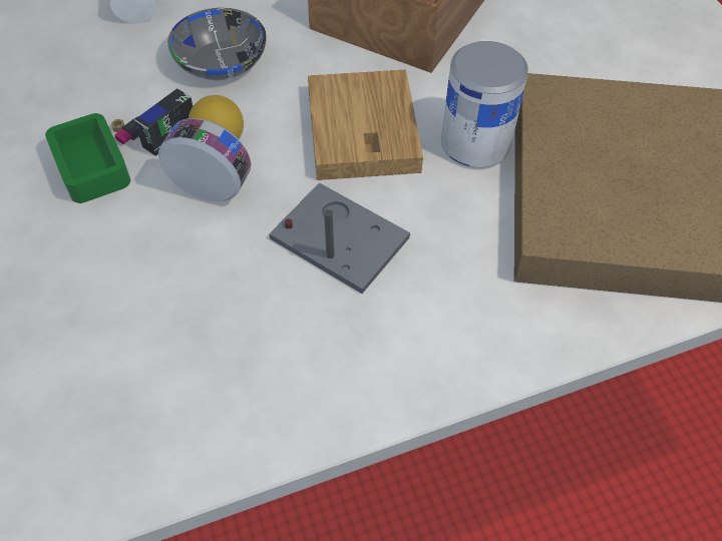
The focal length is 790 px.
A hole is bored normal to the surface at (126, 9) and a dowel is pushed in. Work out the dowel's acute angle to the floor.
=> 0 deg
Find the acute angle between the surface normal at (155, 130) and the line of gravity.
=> 89 deg
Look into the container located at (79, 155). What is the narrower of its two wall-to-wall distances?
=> 46 millimeters
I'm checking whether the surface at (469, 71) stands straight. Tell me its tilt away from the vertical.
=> 90 deg
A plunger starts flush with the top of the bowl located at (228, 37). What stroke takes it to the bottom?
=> 30 millimeters
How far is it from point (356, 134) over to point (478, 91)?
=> 142 millimeters
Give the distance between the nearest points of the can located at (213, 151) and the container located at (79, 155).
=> 42 millimeters
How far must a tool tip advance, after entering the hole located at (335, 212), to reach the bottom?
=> 5 millimeters
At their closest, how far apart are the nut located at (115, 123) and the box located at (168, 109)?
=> 35 millimeters
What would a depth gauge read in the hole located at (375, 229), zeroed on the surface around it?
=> 4 millimeters
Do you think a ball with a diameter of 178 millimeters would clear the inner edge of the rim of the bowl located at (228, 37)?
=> Nope
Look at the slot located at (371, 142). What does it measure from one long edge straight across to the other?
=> 14 millimeters
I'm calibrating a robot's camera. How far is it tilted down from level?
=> 55 deg
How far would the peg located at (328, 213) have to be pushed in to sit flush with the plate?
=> 63 millimeters
